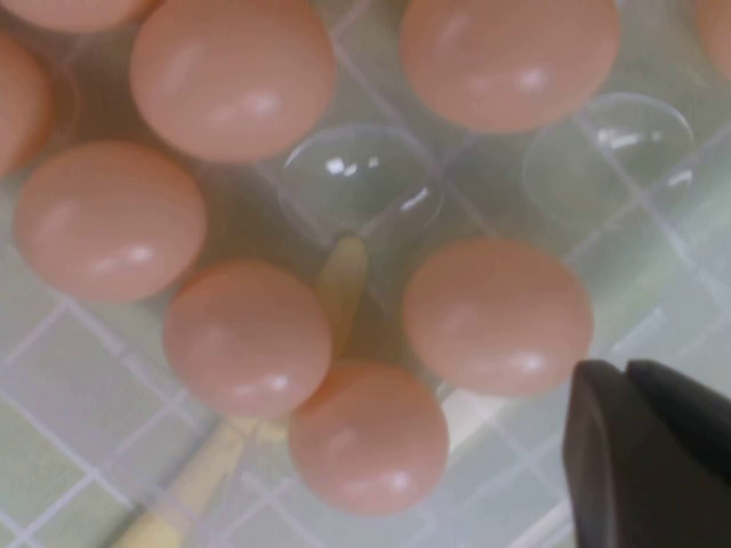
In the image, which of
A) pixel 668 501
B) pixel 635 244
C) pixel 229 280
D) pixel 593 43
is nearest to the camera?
pixel 668 501

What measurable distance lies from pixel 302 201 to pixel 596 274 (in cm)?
9.7

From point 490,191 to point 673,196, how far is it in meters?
0.06

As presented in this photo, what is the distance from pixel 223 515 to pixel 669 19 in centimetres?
21.8

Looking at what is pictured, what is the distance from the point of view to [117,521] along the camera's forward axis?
0.845 feet

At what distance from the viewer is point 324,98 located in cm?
18.8

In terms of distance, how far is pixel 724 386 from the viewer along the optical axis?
0.23m

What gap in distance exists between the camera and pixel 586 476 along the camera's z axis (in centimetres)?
8.0

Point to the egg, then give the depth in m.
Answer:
(497, 316), 0.189 m

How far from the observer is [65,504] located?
0.844 feet

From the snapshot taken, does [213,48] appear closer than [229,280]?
Yes

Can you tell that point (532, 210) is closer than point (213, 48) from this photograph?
No

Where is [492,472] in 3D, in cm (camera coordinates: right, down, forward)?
(4.9, 6.8, 24.9)

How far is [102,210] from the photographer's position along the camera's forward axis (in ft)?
0.62

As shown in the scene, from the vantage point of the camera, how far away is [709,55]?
0.18 meters

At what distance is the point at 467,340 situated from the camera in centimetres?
19.2

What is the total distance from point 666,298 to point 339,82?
0.13 meters

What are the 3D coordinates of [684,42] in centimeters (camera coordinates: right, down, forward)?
(9.2, -6.7, 19.4)
